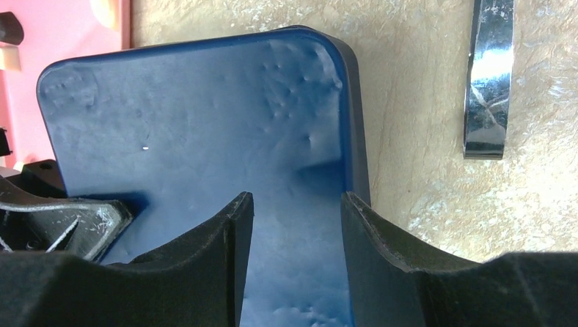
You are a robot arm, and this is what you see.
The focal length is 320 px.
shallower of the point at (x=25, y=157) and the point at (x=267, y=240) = The point at (x=267, y=240)
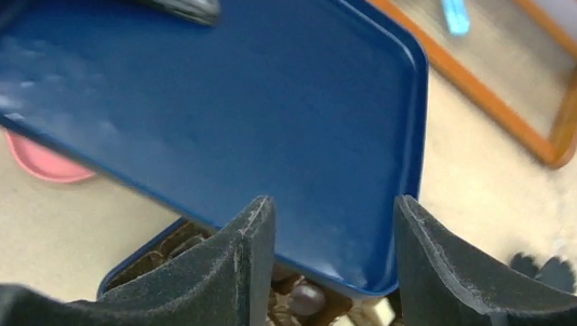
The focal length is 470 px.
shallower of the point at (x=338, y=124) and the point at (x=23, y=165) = The point at (x=338, y=124)
